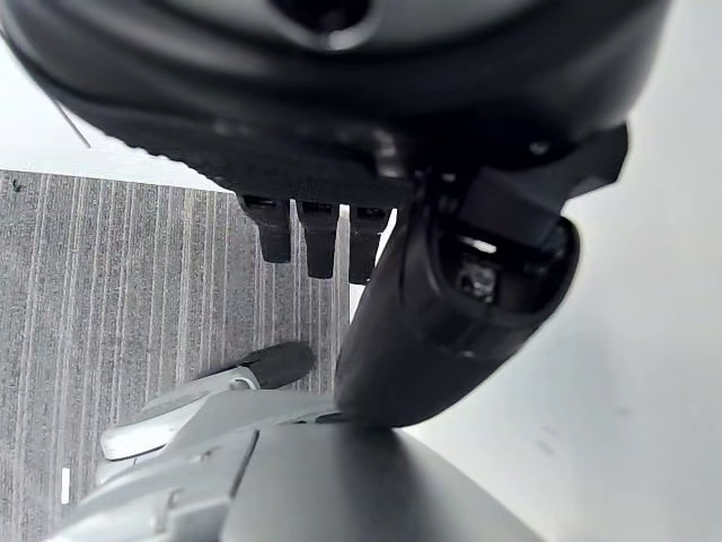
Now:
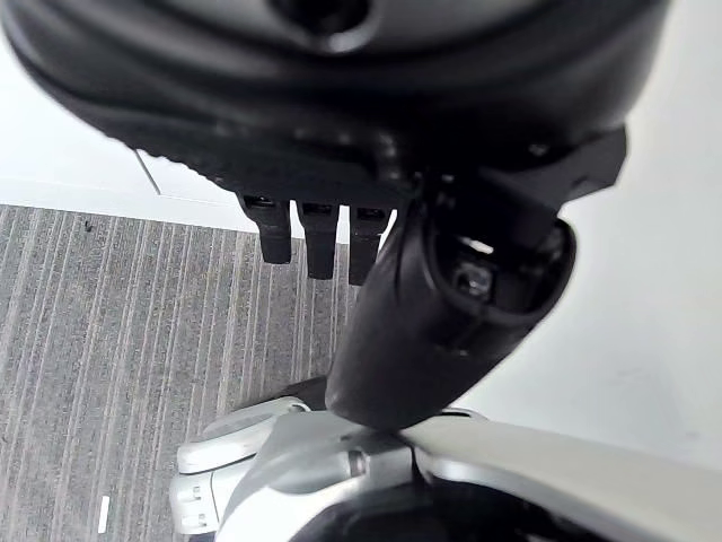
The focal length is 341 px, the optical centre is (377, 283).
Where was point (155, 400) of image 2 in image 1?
[108, 371]
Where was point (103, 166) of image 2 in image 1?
[17, 116]
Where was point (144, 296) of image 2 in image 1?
[86, 262]
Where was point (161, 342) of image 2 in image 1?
[110, 311]
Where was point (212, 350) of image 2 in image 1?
[166, 318]
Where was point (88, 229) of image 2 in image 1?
[17, 189]
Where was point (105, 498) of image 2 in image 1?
[65, 470]
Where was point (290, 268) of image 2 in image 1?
[247, 229]
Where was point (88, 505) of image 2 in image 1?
[48, 477]
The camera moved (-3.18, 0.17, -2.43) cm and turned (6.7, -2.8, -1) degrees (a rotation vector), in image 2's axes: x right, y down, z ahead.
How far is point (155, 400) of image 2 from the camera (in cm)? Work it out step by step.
Same point in image 1: (108, 371)
Lens distortion: small
Corrected for the turn = (108, 371) rotated by (-6.7, 2.8, 1) degrees = (123, 406)
Shift in x = 123 - 155 = -32 px
Pixels from centre = 123 - 377 = -254 px
Depth = (focal length * move right - pixels from centre * move ahead) / shift = (341 * (-3.18) - (-254) * (-2.43)) / (-32) = (-1084.38 - 617.22) / (-32) = -1701.6 / (-32) = 53.2 cm
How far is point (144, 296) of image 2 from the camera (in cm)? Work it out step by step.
Same point in image 1: (86, 262)
Lens distortion: small
Corrected for the turn = (86, 262) rotated by (-6.7, 2.8, 1) degrees = (114, 297)
Shift in x = 114 - 144 = -30 px
Pixels from centre = 114 - 377 = -263 px
Depth = (focal length * move right - pixels from centre * move ahead) / shift = (341 * (-3.18) - (-263) * (-2.43)) / (-30) = (-1084.38 - 639.09) / (-30) = -1723.47 / (-30) = 57.4 cm
